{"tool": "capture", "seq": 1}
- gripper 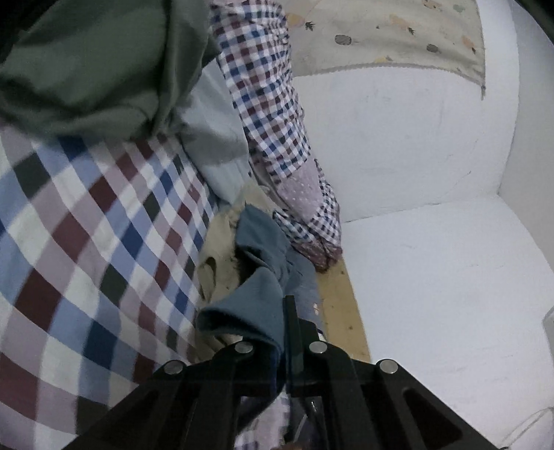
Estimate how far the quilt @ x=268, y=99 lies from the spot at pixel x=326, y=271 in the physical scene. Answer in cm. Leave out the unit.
98.7
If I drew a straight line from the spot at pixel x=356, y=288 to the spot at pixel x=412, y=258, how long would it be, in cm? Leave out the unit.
45.4
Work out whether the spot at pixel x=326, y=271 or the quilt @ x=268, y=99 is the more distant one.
spot at pixel x=326, y=271
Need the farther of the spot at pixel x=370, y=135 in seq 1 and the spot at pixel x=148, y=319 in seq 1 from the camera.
spot at pixel x=370, y=135 in seq 1
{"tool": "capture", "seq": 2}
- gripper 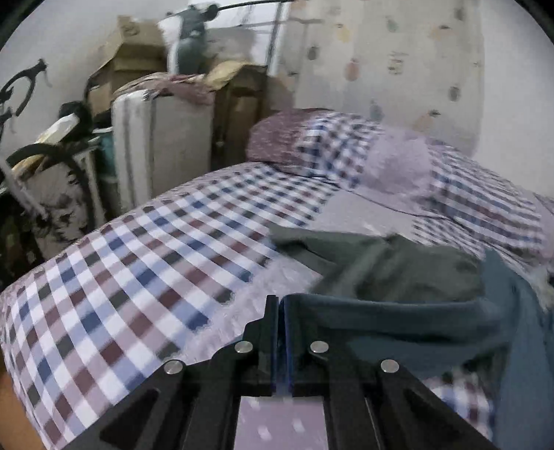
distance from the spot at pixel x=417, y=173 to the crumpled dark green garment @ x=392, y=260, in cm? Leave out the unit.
46.5
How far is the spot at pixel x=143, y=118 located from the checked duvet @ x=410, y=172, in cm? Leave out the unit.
94.0
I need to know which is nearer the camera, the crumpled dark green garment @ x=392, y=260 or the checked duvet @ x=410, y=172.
crumpled dark green garment
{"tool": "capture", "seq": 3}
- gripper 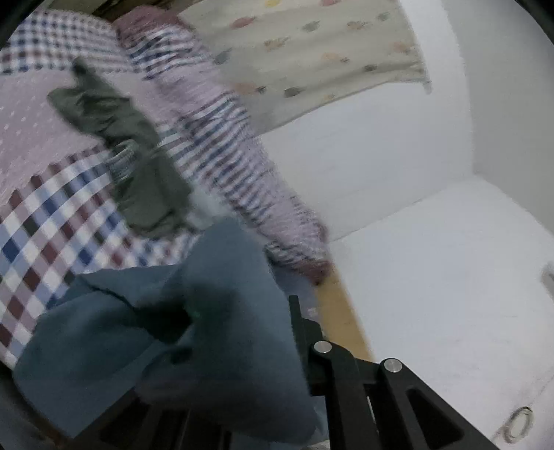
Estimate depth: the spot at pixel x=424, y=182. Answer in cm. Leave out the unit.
172.6
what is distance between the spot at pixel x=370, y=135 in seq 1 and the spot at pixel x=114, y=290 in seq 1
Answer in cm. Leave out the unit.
139.0
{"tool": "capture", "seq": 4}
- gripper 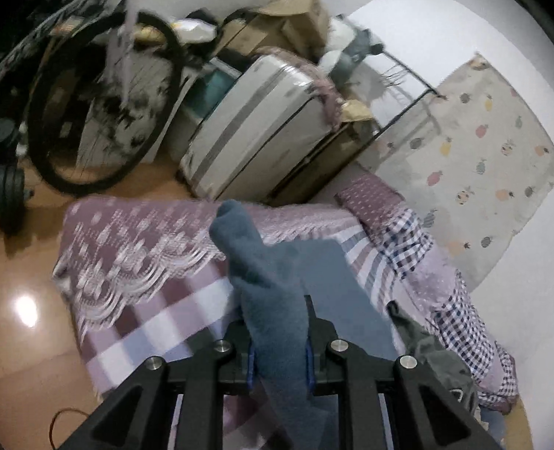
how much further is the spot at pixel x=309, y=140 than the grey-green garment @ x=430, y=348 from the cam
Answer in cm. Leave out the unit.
59.2
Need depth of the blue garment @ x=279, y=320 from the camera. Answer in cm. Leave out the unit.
7.8
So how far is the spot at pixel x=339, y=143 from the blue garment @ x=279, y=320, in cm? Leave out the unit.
119.7
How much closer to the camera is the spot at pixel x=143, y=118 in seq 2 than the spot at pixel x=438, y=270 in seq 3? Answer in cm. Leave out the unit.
59.9
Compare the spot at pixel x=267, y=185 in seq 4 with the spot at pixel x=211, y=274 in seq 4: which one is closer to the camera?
spot at pixel x=211, y=274 in seq 4
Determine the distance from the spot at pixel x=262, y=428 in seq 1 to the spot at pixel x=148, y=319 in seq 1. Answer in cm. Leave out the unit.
34.1
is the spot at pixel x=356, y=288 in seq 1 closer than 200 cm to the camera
yes
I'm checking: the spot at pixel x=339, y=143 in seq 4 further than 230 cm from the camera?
no
